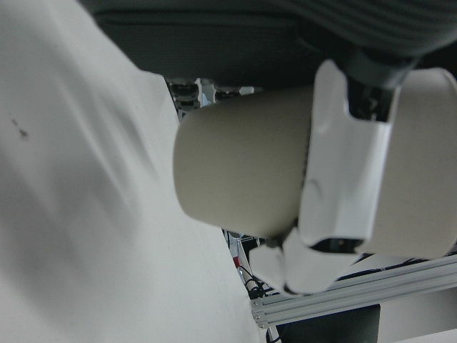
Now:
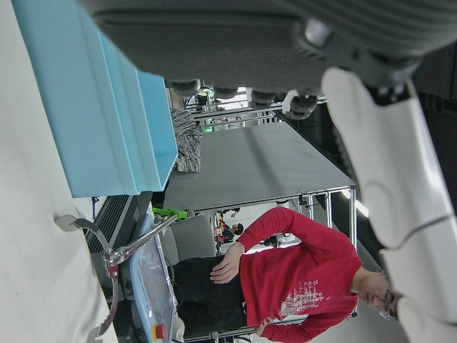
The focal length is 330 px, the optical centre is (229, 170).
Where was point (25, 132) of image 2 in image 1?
out of view
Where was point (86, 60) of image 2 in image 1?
out of view
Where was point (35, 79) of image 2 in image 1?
out of view
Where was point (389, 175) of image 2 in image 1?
moved
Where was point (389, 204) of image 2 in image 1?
moved
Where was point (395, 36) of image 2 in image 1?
on the gripper
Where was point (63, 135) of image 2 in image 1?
out of view
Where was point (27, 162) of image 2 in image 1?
out of view
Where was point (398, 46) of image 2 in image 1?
on the gripper
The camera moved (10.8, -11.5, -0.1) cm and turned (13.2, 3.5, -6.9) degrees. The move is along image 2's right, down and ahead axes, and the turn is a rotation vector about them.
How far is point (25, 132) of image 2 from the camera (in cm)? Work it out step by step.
In image 1: out of view, so can't triangulate
Estimated depth ≈ 36.2 cm
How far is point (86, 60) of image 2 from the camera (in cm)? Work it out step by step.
In image 1: out of view, so can't triangulate
Estimated depth ≈ 39.1 cm
